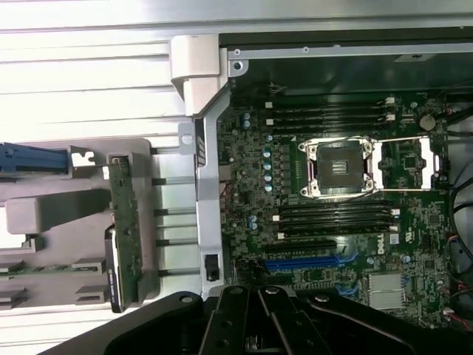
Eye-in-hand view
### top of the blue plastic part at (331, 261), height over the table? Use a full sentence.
The top of the blue plastic part at (331, 261) is 2.9 cm above the table.

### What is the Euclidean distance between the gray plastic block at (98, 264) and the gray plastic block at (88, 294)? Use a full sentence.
Between the gray plastic block at (98, 264) and the gray plastic block at (88, 294), the distance is 4.1 cm.

